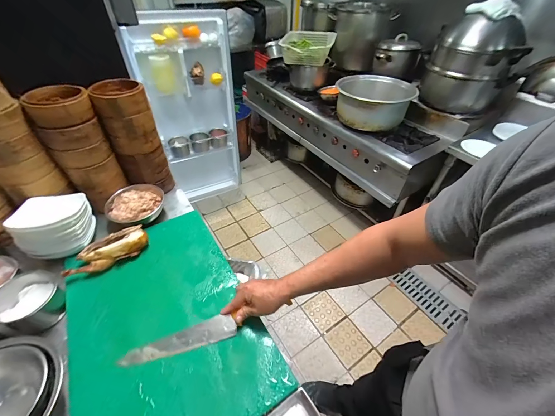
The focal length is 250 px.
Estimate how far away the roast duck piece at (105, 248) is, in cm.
67.9
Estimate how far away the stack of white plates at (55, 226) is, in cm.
69.2
